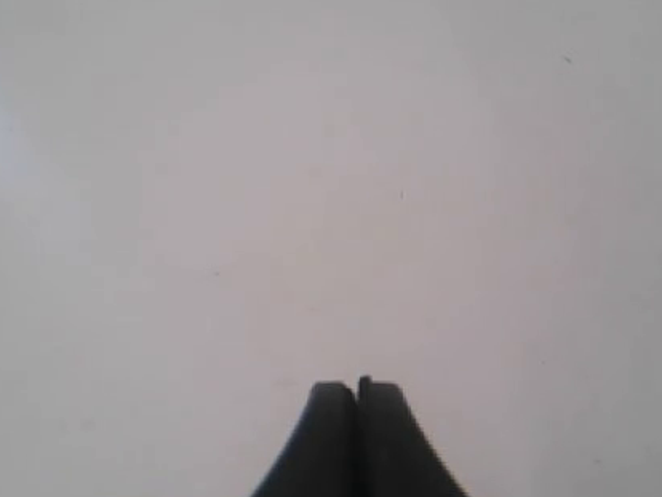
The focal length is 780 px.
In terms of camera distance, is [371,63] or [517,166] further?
[371,63]

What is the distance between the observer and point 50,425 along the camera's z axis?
286 mm

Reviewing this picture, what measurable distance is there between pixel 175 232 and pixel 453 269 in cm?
12.6

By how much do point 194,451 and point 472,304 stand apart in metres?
0.11

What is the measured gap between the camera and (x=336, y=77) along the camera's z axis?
41.6 cm

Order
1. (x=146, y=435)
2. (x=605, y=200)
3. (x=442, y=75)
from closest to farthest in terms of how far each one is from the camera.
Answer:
1. (x=146, y=435)
2. (x=605, y=200)
3. (x=442, y=75)

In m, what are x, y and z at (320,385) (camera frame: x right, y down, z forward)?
(-0.004, 0.048, 0.276)

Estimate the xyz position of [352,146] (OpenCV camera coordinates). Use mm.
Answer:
(10, -49, 371)

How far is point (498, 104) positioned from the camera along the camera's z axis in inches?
14.68

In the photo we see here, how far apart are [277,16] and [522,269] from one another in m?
0.25

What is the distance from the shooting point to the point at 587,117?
0.35m

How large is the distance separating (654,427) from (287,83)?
259 millimetres

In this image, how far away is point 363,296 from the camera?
30.2 centimetres

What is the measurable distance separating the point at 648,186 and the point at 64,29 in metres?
0.38

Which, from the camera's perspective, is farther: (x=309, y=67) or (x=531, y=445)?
(x=309, y=67)

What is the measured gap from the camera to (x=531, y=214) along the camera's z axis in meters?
0.32

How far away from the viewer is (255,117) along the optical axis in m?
0.40

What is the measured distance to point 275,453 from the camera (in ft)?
0.85

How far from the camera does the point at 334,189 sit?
13.82 inches

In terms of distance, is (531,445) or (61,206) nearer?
(531,445)

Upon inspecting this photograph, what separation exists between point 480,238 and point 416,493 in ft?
0.77

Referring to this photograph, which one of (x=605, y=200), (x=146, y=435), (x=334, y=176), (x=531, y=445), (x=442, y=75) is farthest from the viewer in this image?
(x=442, y=75)

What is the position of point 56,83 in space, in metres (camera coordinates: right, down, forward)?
(-0.161, -0.097, 0.466)
